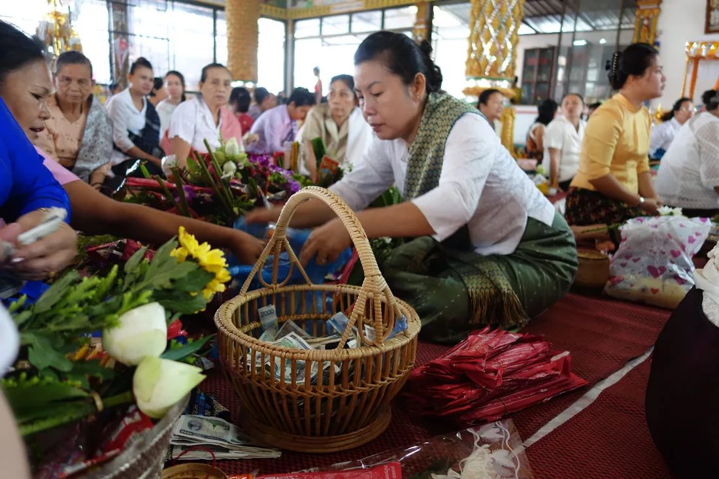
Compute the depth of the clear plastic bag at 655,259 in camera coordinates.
2.01 metres from the camera.
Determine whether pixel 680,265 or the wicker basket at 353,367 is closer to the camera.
The wicker basket at 353,367 is closer to the camera.
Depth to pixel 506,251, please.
Its depth is about 1.72 metres.
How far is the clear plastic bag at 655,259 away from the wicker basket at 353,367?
I get 1.21 metres.
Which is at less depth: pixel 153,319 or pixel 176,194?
The closer one is pixel 153,319.
